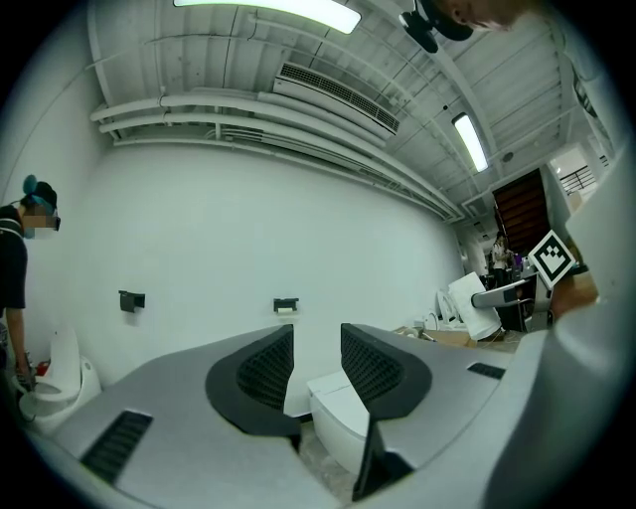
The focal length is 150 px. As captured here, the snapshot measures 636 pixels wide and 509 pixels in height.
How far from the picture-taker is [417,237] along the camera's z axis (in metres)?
2.284

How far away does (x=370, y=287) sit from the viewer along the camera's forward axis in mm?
1553

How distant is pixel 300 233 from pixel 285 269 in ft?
1.212

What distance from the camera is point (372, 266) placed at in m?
1.636

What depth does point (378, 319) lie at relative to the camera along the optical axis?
1.494 m

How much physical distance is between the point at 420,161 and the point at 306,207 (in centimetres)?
225.7

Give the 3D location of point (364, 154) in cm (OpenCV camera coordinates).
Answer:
(54.7, -119.8, 160.5)

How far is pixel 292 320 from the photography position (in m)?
1.134

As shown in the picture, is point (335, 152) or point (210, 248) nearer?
point (210, 248)

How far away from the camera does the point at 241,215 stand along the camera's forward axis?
3.844ft

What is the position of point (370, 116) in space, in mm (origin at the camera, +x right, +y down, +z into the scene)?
(507, -1359, 1153)

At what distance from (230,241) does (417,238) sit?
8.749ft

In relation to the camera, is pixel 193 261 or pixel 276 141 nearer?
pixel 193 261

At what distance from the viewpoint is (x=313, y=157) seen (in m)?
1.687

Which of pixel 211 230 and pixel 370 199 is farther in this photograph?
pixel 370 199

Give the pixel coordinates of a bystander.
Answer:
[15,279]

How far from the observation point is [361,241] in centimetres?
166.4

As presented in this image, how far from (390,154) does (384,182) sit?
0.499m
